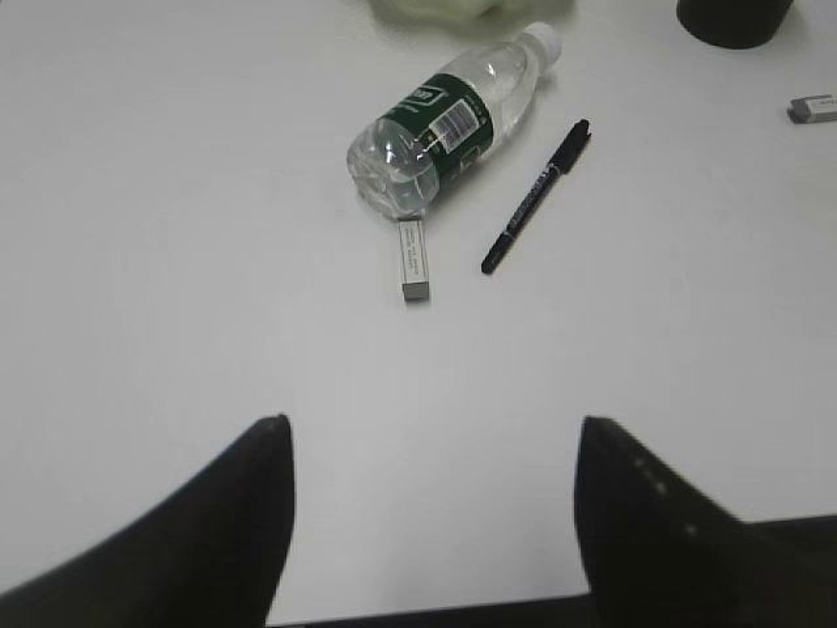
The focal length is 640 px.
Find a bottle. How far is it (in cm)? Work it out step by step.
Pixel: (454, 121)
Edge pixels: (429, 81), (492, 150)
Span in the image = sqrt((492 - 429)^2 + (150 - 81)^2) = 93 px
Actual span: about 5.6 cm
Depth = focal length * actual span / span in the image = 640 * 5.6 / 93 = 38.5 cm
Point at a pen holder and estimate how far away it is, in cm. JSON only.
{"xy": [722, 22], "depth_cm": 46.3}
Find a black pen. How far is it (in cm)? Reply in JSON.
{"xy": [563, 162], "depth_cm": 41.4}
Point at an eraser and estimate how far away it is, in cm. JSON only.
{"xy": [411, 229], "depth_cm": 38.4}
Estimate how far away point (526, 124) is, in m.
0.45
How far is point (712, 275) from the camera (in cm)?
37.9
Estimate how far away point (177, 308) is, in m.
0.37
